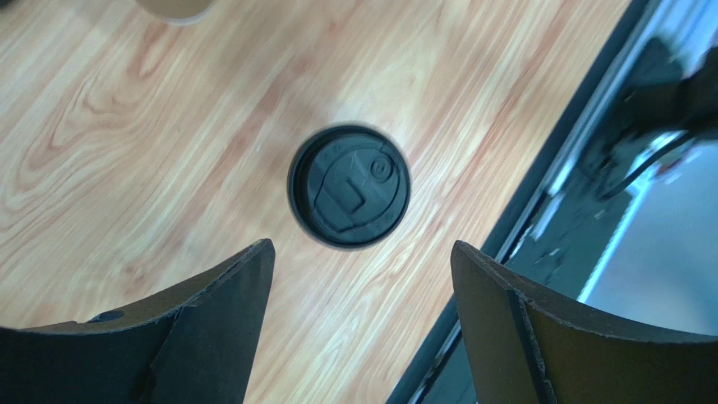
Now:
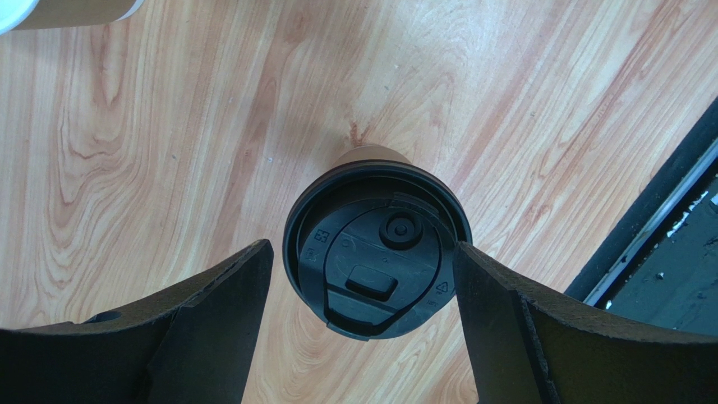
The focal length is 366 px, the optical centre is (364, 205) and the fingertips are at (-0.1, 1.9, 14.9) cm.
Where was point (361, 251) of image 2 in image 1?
[353, 171]
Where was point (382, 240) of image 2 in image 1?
[367, 171]
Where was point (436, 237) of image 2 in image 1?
[398, 179]
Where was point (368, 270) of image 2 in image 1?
[350, 187]
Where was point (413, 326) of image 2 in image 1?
[362, 238]
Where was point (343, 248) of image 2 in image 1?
[344, 163]
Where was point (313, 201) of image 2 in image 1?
[315, 142]
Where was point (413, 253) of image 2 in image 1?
[381, 187]
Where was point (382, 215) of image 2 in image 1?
[371, 152]
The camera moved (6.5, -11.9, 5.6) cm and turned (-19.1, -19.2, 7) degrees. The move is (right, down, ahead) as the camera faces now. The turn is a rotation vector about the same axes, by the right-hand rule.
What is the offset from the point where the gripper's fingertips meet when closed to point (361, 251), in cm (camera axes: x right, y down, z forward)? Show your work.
In image 1: (353, 171)
Lens distortion: small
Without the rotation = (353, 171) rotated by (19.1, 19.2, -7) degrees = (472, 27)
Shift in y = 27 − 251 = -224 px
Pixels from centre = 27 − 205 = -178 px
Depth = (focal length × move down − pixels from centre × move ahead) ÷ shift = (366 × (-11.9) − (-178) × 5.6) ÷ (-224) = (-4355.4 − (-996.8)) ÷ (-224) = -3358.6 ÷ (-224) = 15.0 cm
Right of the camera = (x − centre x) × depth ÷ focal length = (361 − 364) × 15.0 ÷ 366 = -0.1 cm
Down from the camera = (y − centre y) × depth ÷ focal length = (251 − 205) × 15.0 ÷ 366 = 1.9 cm
Offset = (right, down, depth) − fingertips = (-0.1, 1.9, 15.0) − (-0.1, 1.9, 14.9) = (0.0, 0.0, 0.1) cm
Between the fingers? yes
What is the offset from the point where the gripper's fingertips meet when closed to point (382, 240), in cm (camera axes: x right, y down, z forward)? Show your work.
In image 1: (367, 171)
Lens distortion: small
Without the rotation = (367, 171) rotated by (19.1, 19.2, -7) degrees = (489, 23)
Shift in y = 23 − 240 = -217 px
Pixels from centre = 23 − 205 = -182 px
Depth = (focal length × move down − pixels from centre × move ahead) ÷ shift = (366 × (-11.9) − (-182) × 5.6) ÷ (-217) = (-4355.4 − (-1019.2)) ÷ (-217) = -3336.2 ÷ (-217) = 15.4 cm
Right of the camera = (x − centre x) × depth ÷ focal length = (382 − 364) × 15.4 ÷ 366 = 0.8 cm
Down from the camera = (y − centre y) × depth ÷ focal length = (240 − 205) × 15.4 ÷ 366 = 1.5 cm
Offset = (right, down, depth) − fingertips = (0.8, 1.5, 15.4) − (-0.1, 1.9, 14.9) = (0.9, -0.4, 0.5) cm
Between the fingers? maybe
